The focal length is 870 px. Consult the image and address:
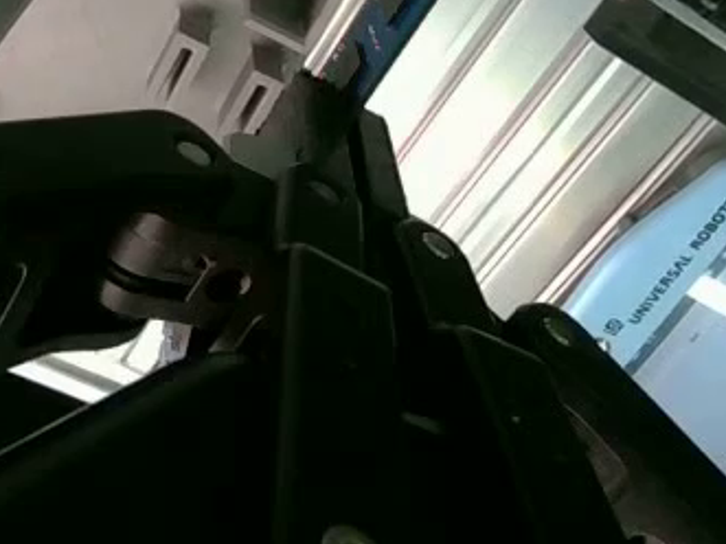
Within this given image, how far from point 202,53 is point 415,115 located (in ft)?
0.364

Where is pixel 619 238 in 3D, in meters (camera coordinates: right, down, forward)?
(0.123, -0.017, 0.436)

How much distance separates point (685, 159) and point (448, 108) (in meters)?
0.125

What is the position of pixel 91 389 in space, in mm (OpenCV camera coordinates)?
(-156, 67, 491)

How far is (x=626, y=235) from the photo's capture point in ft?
1.413

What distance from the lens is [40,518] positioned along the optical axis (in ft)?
0.205

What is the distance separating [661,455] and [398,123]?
1.048 feet

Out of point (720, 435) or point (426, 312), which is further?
point (720, 435)

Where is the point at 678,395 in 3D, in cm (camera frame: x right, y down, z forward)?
(16.9, 6.6, 49.6)

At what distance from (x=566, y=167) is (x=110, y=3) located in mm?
234

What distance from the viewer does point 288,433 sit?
0.075 m

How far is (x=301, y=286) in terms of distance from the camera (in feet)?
0.308

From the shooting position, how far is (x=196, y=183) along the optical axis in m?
0.107

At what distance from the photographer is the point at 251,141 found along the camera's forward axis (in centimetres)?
13.5

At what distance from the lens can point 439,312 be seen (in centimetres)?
11.3

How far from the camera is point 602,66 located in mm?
412

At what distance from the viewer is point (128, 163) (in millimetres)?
101

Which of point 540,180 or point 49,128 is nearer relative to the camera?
point 49,128

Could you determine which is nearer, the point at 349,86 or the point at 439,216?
the point at 349,86

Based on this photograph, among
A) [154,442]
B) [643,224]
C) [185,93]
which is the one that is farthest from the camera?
[643,224]

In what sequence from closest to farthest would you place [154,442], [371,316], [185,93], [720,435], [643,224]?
[154,442]
[371,316]
[185,93]
[643,224]
[720,435]

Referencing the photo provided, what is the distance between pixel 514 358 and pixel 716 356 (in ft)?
1.374
